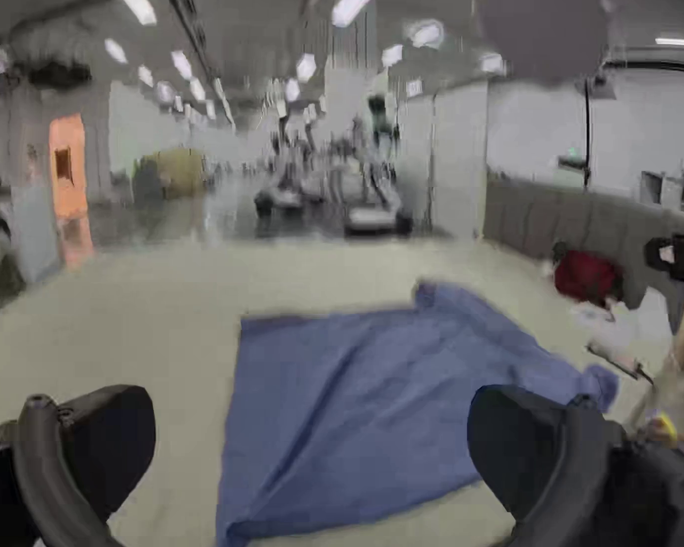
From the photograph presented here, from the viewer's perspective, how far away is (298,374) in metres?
0.463

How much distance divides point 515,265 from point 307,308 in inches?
38.07

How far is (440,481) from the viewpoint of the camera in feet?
0.914

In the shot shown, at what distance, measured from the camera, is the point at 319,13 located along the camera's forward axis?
4.874 m

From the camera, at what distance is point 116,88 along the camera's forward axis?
4.148m

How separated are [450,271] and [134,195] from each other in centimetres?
714.7

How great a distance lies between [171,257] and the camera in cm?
97.6

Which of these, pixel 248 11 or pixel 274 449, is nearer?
pixel 274 449

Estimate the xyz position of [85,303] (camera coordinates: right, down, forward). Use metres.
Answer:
(-0.709, 0.101, 0.565)

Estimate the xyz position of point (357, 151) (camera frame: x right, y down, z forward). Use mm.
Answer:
(164, -1124, 2458)

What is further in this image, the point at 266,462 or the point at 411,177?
the point at 411,177

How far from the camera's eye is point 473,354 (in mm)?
533

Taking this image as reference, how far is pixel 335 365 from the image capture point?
49.1 centimetres

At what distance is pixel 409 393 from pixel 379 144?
2.531 meters

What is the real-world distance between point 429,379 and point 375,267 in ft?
1.985

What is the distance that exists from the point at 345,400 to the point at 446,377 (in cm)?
19.1

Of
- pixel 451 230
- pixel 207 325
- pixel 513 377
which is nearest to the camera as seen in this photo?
pixel 513 377

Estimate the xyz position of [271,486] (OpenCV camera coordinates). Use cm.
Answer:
(-7.5, 25.4, 26.6)

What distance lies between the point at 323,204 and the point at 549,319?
15.715ft

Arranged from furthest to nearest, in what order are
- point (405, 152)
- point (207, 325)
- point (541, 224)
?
point (405, 152), point (541, 224), point (207, 325)

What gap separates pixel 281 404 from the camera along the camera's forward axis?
0.390 metres

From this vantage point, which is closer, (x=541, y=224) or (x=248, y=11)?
(x=541, y=224)

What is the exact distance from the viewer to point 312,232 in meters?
3.551
